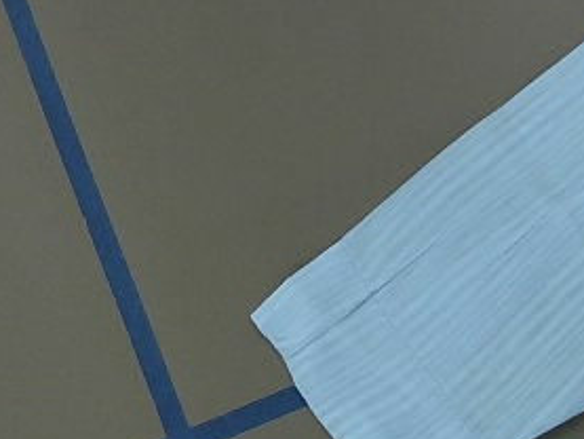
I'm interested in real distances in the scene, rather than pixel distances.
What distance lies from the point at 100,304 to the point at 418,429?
0.143 meters

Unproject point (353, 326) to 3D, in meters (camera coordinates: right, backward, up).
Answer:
(0.025, -0.403, -0.044)

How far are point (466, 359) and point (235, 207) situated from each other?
116mm

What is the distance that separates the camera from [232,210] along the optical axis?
0.420 meters

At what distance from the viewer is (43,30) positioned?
44.3 centimetres

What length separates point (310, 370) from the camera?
0.403 metres

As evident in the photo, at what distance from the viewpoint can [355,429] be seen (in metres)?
0.398

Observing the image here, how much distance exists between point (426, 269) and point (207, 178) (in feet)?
0.330

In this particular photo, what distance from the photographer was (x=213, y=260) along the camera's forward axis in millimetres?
418

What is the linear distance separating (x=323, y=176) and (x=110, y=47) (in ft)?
0.357

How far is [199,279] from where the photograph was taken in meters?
0.417

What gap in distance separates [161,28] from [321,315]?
14.3 centimetres

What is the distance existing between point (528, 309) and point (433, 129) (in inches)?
3.37

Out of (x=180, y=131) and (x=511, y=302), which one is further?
(x=180, y=131)

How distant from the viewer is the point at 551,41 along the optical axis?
0.413 metres

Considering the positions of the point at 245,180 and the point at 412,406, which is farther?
the point at 245,180

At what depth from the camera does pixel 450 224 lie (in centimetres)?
40.6

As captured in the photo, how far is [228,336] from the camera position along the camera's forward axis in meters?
0.412

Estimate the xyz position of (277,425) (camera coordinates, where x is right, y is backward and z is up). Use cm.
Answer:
(-0.6, -40.5, -8.5)

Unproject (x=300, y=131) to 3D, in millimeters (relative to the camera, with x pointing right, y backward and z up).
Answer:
(4, -421, 37)
